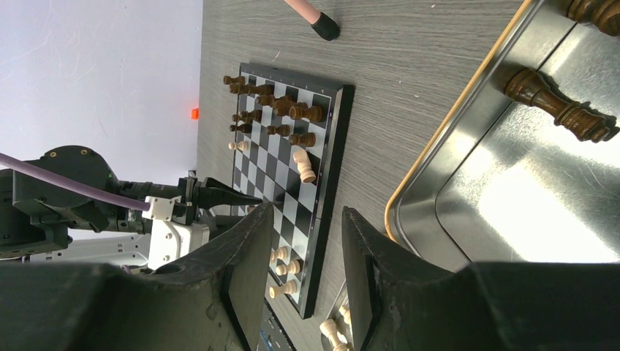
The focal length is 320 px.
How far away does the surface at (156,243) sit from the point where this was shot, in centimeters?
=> 27.8 cm.
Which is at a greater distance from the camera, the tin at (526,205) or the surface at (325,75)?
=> The surface at (325,75).
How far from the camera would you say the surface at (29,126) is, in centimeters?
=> 71.9 cm.
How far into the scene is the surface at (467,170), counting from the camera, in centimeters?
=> 21.0 cm.
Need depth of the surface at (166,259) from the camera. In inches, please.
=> 10.8 in.
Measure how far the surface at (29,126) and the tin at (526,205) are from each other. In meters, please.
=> 0.950 m.
